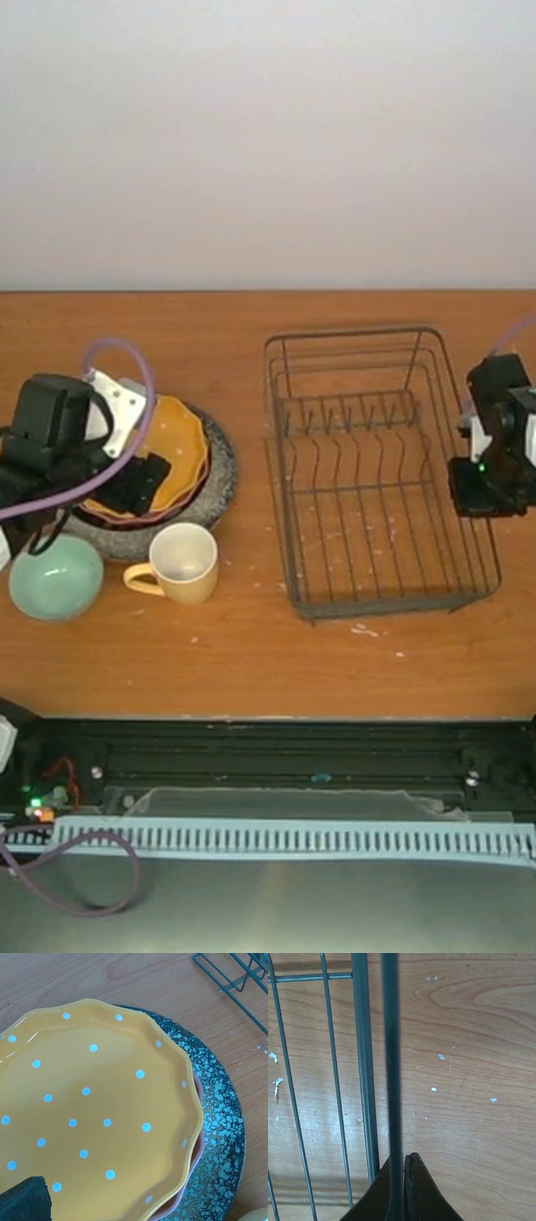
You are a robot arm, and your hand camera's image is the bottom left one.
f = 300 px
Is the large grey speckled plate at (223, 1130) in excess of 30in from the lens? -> No
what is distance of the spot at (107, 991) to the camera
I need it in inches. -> ~14.0in
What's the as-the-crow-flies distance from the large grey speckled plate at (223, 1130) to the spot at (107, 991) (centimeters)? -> ~20.8cm
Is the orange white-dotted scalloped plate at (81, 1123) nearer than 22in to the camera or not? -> Yes
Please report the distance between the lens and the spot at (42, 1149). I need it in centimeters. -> ~24.6cm
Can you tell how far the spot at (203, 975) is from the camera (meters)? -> ~0.350m
